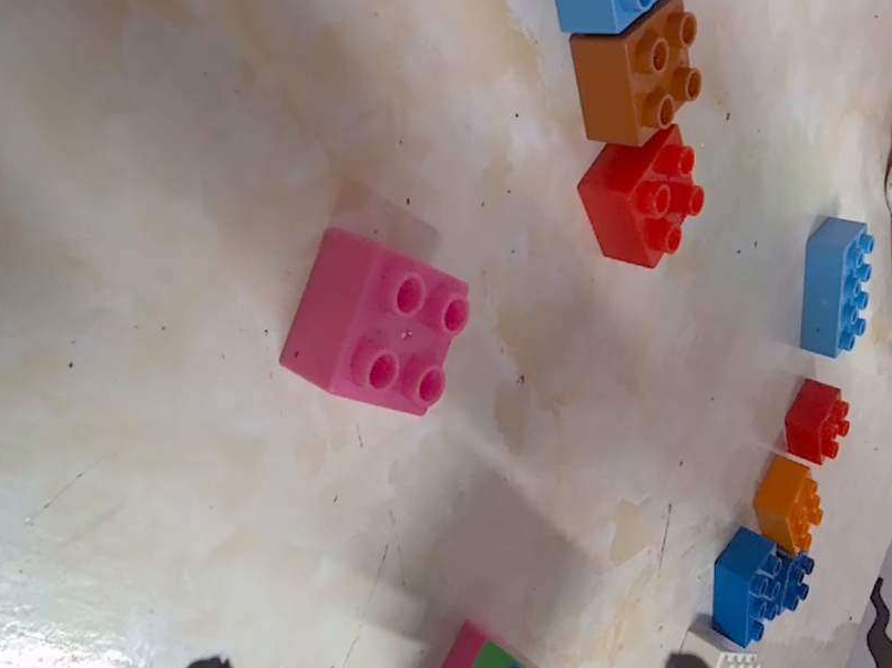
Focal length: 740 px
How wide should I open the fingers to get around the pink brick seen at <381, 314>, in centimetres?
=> 3.5 cm
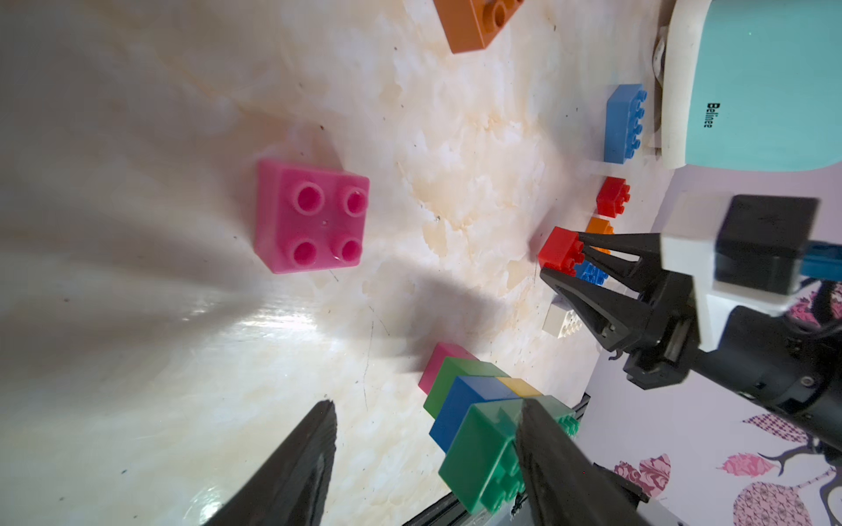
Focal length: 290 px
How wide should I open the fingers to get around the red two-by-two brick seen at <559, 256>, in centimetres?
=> 3.6 cm
